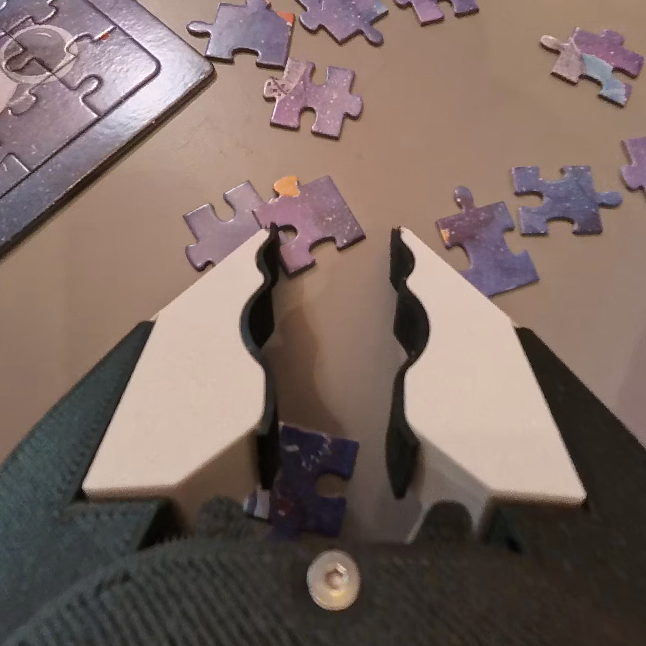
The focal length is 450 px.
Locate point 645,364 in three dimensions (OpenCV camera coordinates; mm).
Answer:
(110, 13, 152)

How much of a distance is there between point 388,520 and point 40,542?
104 millimetres

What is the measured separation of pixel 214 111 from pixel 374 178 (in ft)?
0.219

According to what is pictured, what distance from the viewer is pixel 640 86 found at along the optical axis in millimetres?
169

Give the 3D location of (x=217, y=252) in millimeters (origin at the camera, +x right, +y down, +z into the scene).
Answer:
(-37, -26, 155)

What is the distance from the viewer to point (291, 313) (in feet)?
0.502

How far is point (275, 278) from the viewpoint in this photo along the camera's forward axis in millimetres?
128

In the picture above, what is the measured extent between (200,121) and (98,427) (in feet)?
0.426

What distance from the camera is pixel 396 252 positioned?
12.4cm

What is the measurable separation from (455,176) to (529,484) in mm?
126

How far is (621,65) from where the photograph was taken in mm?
169

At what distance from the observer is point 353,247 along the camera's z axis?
15.7cm

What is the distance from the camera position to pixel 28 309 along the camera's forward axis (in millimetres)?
152

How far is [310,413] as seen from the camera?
0.148 m

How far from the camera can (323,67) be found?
0.169 m

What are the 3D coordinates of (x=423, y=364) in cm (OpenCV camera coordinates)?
(1.9, 0.7, 8.4)
